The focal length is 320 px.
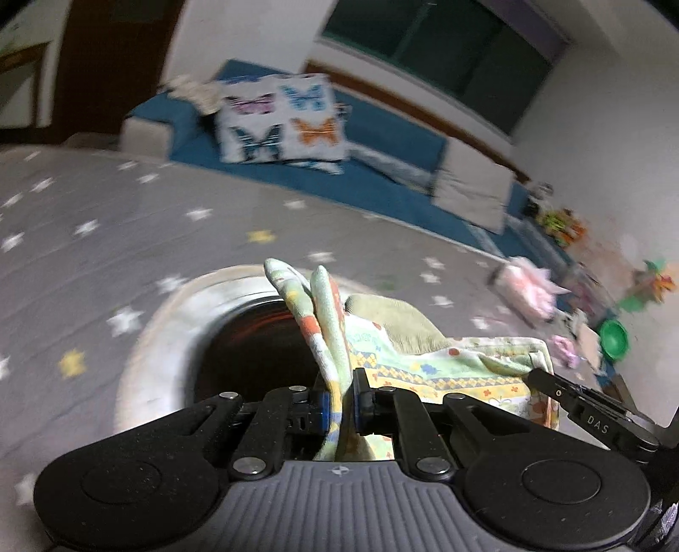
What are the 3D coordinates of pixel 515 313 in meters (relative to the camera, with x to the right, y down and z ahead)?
(0.310, 0.028, 0.502)

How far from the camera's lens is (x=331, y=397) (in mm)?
119

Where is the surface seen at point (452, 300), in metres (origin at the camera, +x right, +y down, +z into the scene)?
(0.159, 0.005, 0.435)

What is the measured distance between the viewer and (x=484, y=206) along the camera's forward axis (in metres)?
1.85

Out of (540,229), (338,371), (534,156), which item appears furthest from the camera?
(534,156)

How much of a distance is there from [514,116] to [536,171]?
2.227 feet

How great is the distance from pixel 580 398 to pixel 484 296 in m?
0.32

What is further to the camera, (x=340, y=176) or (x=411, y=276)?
(x=340, y=176)

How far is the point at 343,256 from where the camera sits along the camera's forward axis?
0.40m

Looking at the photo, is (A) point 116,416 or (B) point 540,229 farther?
(B) point 540,229

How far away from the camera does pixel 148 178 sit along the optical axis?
13.63 inches

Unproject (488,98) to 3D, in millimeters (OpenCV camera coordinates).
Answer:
(1338, -1819, 2229)

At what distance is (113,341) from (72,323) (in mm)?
44

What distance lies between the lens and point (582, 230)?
1754 mm

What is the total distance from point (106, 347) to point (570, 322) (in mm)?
1860

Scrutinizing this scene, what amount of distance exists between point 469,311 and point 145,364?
1.351 feet

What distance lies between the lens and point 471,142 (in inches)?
87.20

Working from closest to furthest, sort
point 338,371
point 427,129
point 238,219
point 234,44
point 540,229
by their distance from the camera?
point 338,371 < point 238,219 < point 234,44 < point 427,129 < point 540,229

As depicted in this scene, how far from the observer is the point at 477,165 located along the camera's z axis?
5.760 feet

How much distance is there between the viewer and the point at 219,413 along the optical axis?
3.19 inches

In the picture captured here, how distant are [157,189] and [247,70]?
1.40m

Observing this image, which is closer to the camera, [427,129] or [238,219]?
[238,219]

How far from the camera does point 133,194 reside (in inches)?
12.29
